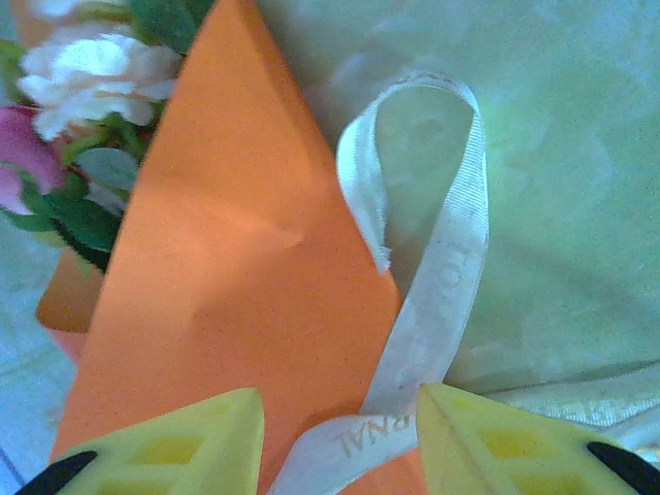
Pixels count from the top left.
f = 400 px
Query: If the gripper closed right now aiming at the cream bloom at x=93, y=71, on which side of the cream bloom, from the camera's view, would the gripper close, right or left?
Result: right
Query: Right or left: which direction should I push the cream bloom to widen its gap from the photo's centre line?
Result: left
